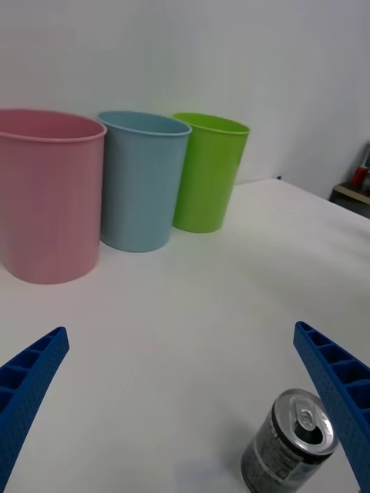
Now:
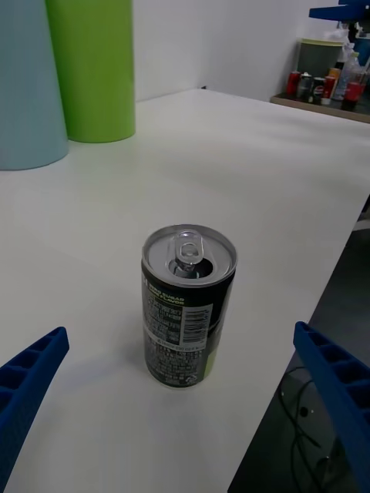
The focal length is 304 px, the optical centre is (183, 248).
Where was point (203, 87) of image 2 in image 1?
[279, 177]
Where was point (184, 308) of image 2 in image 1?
[300, 462]
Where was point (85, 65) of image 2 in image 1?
[202, 177]
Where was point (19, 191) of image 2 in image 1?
[135, 275]
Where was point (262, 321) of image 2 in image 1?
[331, 457]
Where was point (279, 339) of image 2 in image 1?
[345, 480]
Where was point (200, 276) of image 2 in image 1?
[315, 442]
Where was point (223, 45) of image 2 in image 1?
[303, 144]
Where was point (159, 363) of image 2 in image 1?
[259, 483]
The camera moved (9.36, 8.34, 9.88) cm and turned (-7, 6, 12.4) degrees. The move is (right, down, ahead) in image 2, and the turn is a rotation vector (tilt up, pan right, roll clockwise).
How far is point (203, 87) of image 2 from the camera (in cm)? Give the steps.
Same point in image 1: (279, 177)
Lens distortion: small
With the camera's turn undone = (279, 177) rotated by (7, -6, -12.4) degrees = (227, 123)
Shift in y = 123 - 87 = 36 px
Pixels from centre = 123 - 248 = -125 px
Depth = (focal length · move down - pixels from centre · move ahead) / shift = (304 · 8.34 - (-125) · 9.88) / 36 = (2535.36 - (-1235)) / 36 = 3770.36 / 36 = 104.7 cm
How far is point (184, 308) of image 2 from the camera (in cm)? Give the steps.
Same point in image 1: (300, 462)
Lens distortion: too large to triangulate
Depth ≈ 15.7 cm
